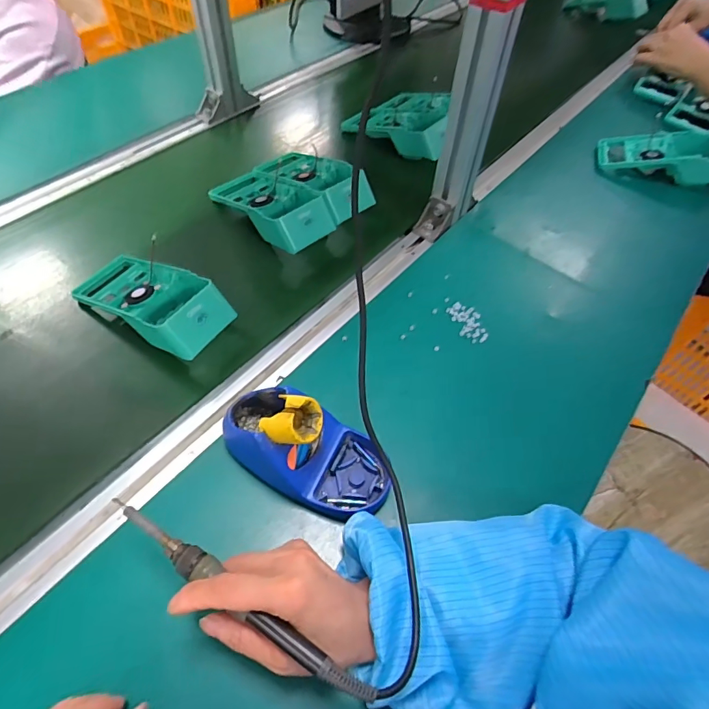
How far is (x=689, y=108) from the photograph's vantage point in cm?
83.9

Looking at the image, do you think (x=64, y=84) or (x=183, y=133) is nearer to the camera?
(x=183, y=133)

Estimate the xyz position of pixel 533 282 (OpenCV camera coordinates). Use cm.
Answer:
(22.7, -9.1, 57.9)

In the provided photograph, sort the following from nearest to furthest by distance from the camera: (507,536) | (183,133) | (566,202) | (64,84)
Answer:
(507,536), (566,202), (183,133), (64,84)

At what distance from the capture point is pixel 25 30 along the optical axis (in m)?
0.807

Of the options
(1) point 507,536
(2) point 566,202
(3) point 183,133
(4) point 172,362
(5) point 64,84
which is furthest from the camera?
(5) point 64,84

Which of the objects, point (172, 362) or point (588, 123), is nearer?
point (172, 362)

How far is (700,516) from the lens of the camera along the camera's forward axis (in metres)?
0.704

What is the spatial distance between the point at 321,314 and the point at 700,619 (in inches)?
16.24

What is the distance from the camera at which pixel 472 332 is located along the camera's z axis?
0.526m

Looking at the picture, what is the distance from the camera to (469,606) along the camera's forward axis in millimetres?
323

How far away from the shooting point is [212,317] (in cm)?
48.1

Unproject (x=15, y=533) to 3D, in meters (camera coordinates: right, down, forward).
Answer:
(-0.286, 0.151, 0.384)

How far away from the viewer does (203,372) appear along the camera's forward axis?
48.6 cm

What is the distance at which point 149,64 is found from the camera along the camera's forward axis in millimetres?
928

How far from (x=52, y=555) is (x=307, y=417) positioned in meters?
0.237

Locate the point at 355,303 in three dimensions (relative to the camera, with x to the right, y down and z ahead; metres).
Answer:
(0.001, -0.061, 0.541)

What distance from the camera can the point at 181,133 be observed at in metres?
0.748

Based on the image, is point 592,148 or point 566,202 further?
point 592,148

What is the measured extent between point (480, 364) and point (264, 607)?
344mm

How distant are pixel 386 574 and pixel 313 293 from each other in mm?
339

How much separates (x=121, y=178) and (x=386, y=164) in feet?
1.346

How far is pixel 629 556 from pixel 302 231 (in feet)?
1.530
